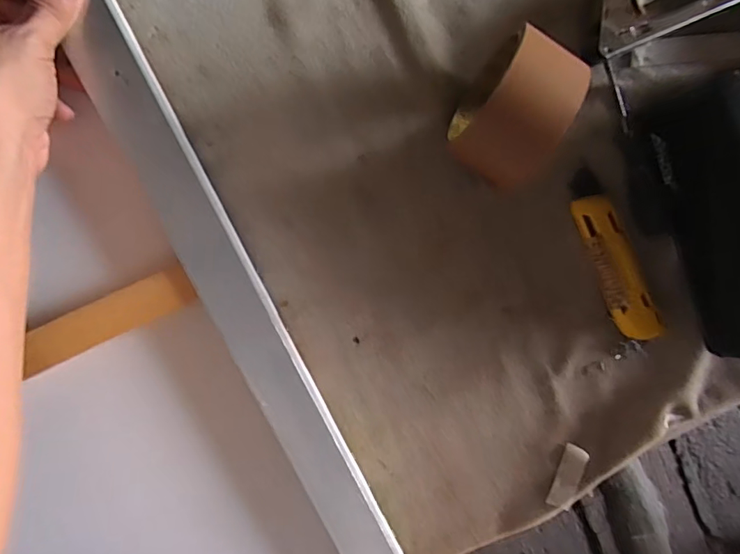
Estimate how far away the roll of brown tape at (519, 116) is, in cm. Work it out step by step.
Edges: (563, 47), (477, 173)
Real size across the view ≈ 10.0 cm
Apparent size = √((563 − 477)² + (173 − 47)²) = 153 px
Focal length ≈ 480 px
Depth = focal length × real size ÷ apparent size = 480 × 10.0 ÷ 153 = 31.4 cm
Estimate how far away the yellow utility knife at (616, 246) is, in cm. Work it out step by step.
Edges: (578, 169), (648, 340)
Real size across the view ≈ 14.7 cm
Apparent size = √((648 − 578)² + (340 − 169)²) = 185 px
Depth = focal length × real size ÷ apparent size = 480 × 14.7 ÷ 185 = 38.1 cm
